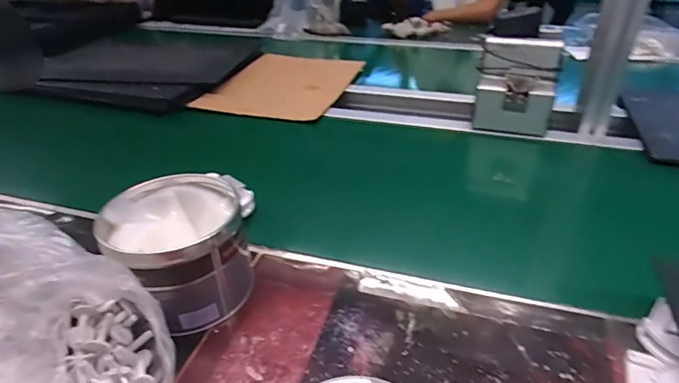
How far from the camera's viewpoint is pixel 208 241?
1.259 ft

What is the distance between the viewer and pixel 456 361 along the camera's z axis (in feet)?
1.279

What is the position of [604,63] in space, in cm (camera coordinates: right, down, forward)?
(42.4, -20.4, 71.3)

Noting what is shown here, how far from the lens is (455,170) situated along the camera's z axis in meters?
0.868

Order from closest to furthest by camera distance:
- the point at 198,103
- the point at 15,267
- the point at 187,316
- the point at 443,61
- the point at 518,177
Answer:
the point at 15,267, the point at 187,316, the point at 518,177, the point at 198,103, the point at 443,61

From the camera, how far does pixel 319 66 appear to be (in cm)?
117.4

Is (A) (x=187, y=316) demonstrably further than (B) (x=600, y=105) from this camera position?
No

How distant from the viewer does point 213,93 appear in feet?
3.265

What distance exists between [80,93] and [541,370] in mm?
1079

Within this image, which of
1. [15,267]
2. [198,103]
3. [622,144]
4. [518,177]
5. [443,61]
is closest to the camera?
[15,267]

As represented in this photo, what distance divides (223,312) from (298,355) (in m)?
0.087

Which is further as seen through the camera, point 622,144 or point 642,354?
point 622,144

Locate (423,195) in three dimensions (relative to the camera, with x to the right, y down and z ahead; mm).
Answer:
(176, 8, 931)

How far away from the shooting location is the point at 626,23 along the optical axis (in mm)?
671

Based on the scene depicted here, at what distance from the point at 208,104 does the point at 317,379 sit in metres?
0.733

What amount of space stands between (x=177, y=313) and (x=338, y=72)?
0.899m

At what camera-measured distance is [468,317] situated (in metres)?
0.429

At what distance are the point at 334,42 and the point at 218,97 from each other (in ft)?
1.844

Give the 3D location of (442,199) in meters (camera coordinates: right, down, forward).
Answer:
(0.211, 0.016, 0.916)

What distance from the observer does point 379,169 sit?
0.959 metres

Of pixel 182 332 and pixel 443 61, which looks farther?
pixel 443 61

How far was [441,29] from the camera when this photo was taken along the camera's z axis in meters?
1.414

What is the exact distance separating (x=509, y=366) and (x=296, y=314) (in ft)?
0.650
